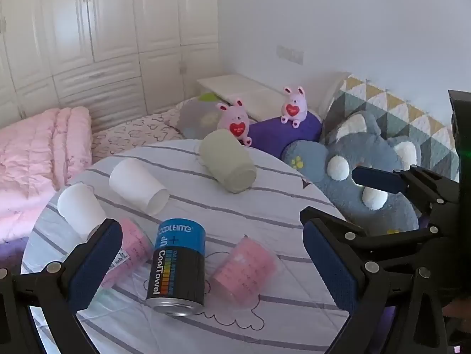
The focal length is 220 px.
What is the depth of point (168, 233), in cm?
24.8
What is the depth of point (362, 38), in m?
0.767
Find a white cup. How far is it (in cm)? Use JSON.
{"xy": [131, 180], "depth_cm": 32.7}
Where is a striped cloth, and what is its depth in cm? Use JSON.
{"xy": [248, 343], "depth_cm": 17.8}
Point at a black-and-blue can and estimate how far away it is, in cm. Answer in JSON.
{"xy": [175, 291], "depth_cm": 18.6}
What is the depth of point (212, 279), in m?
0.217
